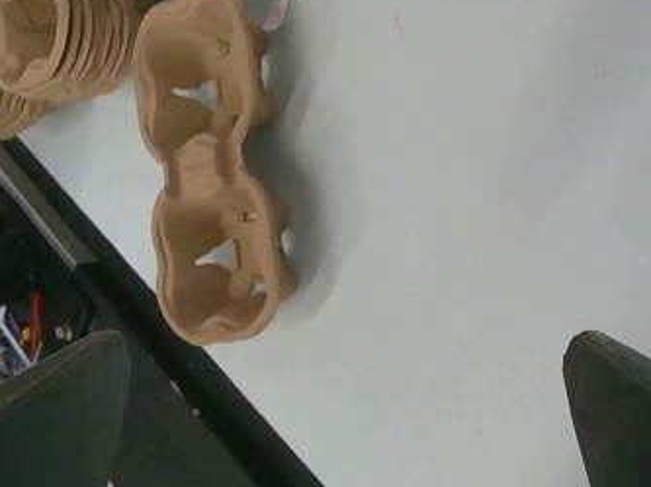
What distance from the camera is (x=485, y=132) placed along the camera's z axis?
0.380 meters

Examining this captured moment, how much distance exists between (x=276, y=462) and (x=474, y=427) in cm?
15.6

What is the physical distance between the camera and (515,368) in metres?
0.375

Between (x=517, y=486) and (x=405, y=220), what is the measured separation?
0.488 ft

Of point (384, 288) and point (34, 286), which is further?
point (34, 286)

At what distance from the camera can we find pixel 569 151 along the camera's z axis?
35.2cm

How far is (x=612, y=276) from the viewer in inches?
13.40

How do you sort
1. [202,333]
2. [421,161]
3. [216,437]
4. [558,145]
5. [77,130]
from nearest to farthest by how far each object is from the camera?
[558,145] → [421,161] → [202,333] → [216,437] → [77,130]

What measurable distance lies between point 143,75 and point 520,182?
0.838 feet

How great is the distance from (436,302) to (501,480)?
3.79 inches

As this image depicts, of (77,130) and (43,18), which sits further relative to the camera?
(77,130)

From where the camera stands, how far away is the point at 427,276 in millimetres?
406

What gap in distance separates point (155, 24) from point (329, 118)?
0.130 metres

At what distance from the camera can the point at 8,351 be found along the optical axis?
0.709m

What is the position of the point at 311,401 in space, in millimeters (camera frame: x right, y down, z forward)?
(-8, 97, 466)

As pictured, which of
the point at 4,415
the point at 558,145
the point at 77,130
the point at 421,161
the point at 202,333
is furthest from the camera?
the point at 77,130

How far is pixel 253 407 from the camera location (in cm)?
50.5

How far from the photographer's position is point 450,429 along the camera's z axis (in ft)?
1.315

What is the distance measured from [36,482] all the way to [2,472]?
0.011 meters

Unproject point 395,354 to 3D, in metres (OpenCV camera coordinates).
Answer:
(0.039, 0.062, 0.422)

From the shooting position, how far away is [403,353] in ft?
1.376

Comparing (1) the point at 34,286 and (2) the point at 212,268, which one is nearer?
(2) the point at 212,268

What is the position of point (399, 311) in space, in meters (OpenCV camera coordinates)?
(0.041, 0.038, 0.419)
